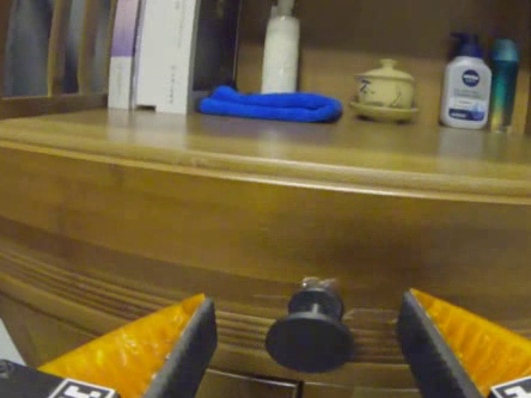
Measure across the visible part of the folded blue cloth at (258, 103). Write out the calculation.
True size ≈ 14.3 cm
Edges: (203, 99), (342, 110)
Size in the image = sqrt((342 - 203)^2 + (110 - 99)^2) = 139 px
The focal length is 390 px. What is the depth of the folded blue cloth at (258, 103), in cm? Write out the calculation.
Depth = focal length * true size / size in the image = 390 * 14.3 / 139 = 40.1 cm
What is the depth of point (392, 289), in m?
0.17
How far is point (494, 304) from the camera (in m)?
0.17
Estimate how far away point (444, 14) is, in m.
0.48
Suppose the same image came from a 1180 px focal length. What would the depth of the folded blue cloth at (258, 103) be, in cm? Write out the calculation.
Depth = focal length * true size / size in the image = 1180 * 14.3 / 139 = 121.4 cm
